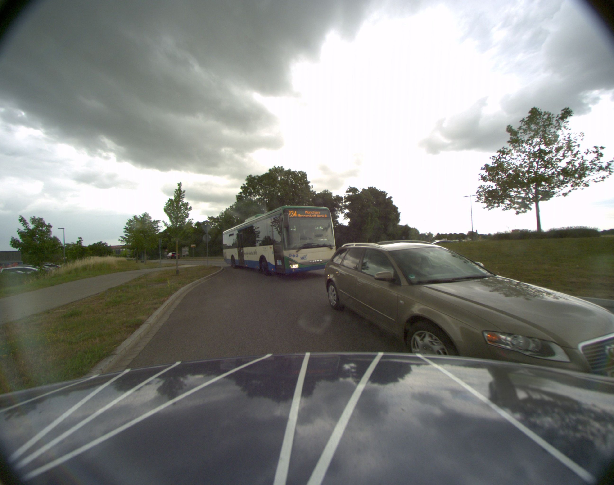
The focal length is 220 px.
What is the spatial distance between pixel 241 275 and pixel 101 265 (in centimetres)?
1519

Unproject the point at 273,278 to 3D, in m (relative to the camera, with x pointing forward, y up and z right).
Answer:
(10.19, -1.60, -1.65)

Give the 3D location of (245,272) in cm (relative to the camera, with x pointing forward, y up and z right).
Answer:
(1358, -173, -393)

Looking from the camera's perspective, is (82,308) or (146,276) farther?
(146,276)

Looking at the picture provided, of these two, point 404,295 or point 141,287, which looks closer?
point 404,295

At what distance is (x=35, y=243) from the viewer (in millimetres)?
20042

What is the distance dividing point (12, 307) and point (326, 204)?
39.9 metres

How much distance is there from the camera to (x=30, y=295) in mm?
8830

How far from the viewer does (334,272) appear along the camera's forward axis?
4665 millimetres

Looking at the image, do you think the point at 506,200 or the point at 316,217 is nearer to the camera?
the point at 316,217

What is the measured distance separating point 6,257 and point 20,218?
50800 mm

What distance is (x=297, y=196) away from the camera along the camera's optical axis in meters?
38.0

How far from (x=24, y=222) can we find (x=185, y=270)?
17.5m

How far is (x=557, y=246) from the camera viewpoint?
9463 millimetres

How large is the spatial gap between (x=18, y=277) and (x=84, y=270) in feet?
11.1

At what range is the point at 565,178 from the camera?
1119 cm

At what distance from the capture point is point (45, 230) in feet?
68.5

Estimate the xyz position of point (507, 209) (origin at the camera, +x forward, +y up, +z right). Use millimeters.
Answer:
(15041, 2470, 13909)

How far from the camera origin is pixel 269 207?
116 feet

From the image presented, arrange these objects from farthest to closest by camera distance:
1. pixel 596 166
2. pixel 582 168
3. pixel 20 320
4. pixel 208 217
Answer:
1. pixel 208 217
2. pixel 582 168
3. pixel 596 166
4. pixel 20 320

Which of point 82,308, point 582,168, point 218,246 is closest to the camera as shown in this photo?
point 82,308

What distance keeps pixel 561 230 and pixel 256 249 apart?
52.6 feet

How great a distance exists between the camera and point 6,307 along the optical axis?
22.3 ft
